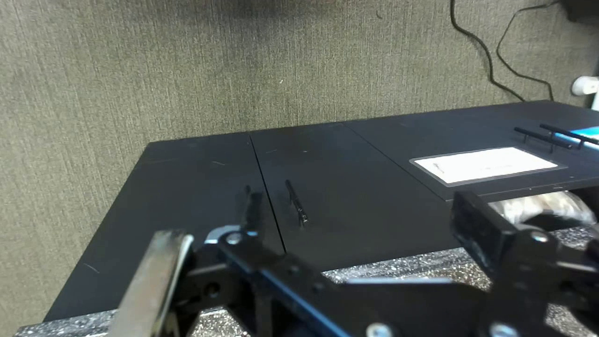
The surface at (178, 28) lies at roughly 1.02m from the camera.
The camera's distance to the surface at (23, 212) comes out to 1.13m.
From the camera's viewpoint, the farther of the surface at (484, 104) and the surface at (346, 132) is the surface at (484, 104).
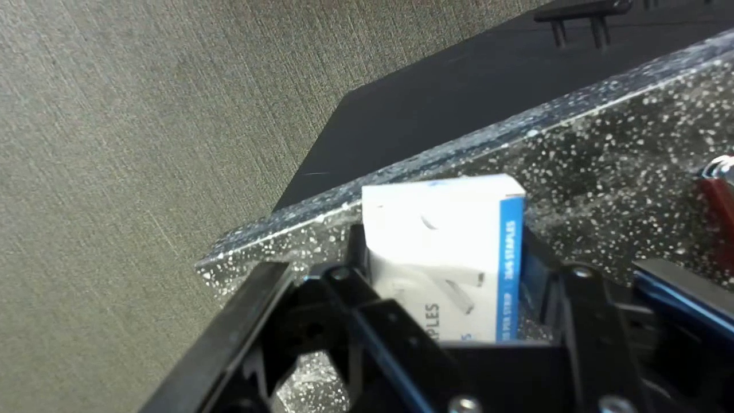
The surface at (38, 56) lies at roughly 1.03m from the camera.
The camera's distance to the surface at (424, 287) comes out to 0.15m.
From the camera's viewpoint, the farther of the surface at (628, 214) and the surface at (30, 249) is the surface at (30, 249).
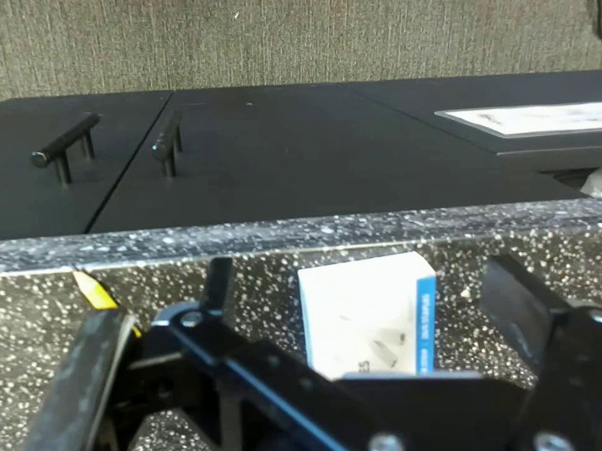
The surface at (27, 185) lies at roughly 0.34m from the camera.
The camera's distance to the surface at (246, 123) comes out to 0.56m.
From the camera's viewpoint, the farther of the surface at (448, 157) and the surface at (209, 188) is the surface at (448, 157).
